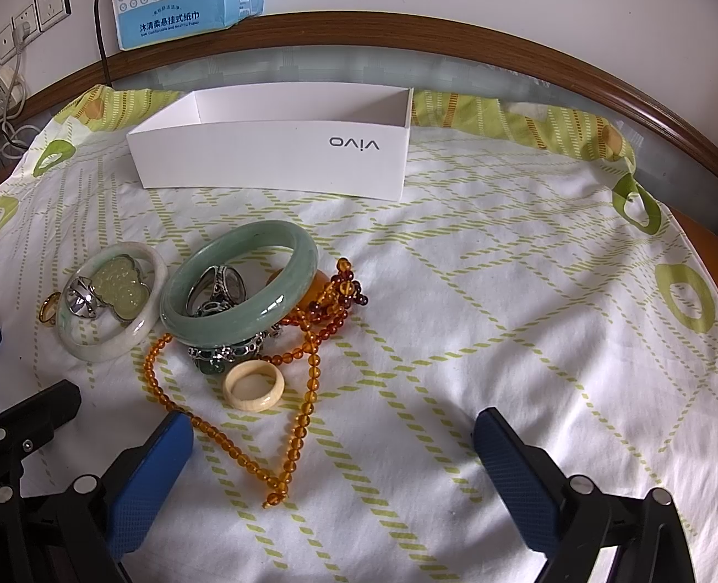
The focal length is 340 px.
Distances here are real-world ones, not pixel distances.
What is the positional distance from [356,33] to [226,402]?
0.342 metres

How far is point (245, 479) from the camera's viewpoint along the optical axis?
92 millimetres

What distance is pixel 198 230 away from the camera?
172mm

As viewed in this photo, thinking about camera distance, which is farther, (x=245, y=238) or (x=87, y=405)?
(x=245, y=238)

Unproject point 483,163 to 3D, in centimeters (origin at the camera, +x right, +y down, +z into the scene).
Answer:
(9.7, -10.0, 23.8)

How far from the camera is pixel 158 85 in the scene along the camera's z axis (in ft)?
1.078

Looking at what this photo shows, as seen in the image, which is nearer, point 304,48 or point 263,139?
point 263,139

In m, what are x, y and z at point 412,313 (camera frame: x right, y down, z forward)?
(0.022, 0.009, 0.140)

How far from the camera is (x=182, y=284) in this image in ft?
0.454

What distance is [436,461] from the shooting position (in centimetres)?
10.2

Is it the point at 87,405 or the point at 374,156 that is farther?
the point at 374,156

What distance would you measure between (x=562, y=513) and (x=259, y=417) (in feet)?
0.322

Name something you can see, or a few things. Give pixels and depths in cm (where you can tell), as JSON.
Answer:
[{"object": "open white box", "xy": [275, 161], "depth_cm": 18.4}, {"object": "green bangle", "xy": [239, 290]}, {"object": "cream ring", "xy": [253, 385]}, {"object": "amber bead necklace", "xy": [300, 428]}]

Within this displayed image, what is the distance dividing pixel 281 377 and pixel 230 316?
0.028m

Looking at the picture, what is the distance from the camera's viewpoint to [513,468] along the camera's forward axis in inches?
3.07

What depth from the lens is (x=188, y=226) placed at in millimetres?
175

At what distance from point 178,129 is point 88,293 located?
11.1cm

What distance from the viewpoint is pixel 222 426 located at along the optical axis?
0.341 feet
